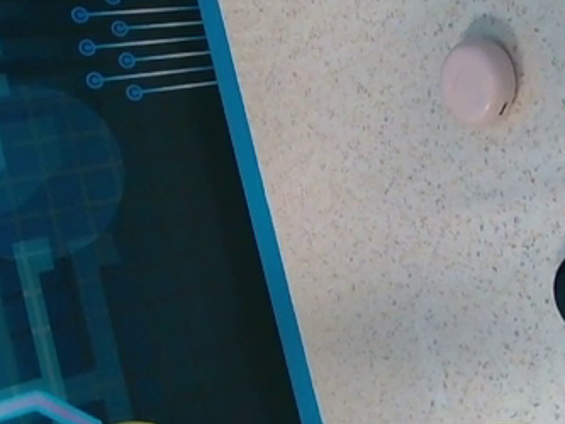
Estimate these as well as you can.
Were the photo reflected across its vertical midline, where would the pale pink round case near (479, 80) end up, left or right? -> Left
Turning the image 90 degrees clockwise, in which half would the pale pink round case near (479, 80) land, bottom or top? -> Bottom
